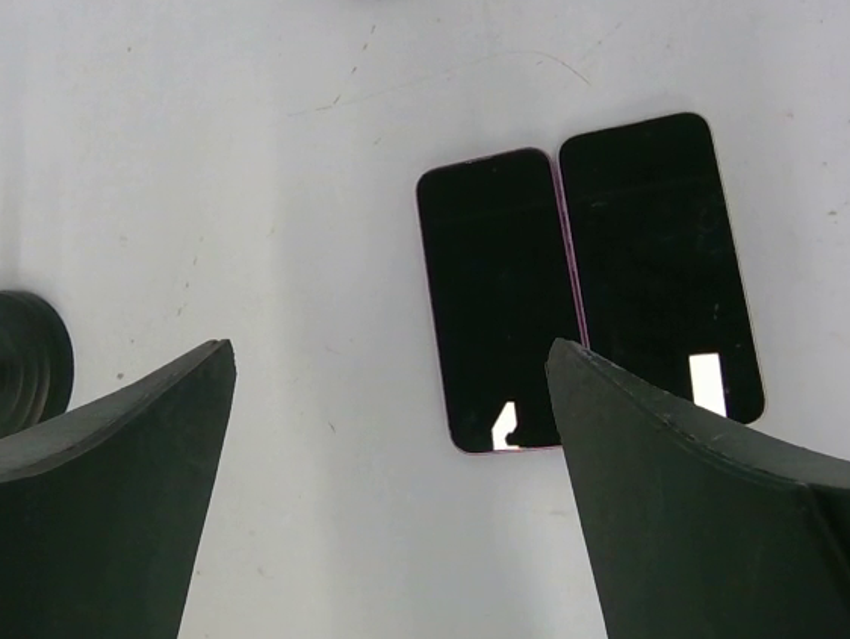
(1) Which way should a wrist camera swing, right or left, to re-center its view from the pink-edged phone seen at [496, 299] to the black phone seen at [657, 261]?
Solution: Right.
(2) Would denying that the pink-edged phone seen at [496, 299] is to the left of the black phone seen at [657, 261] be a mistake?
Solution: Yes.
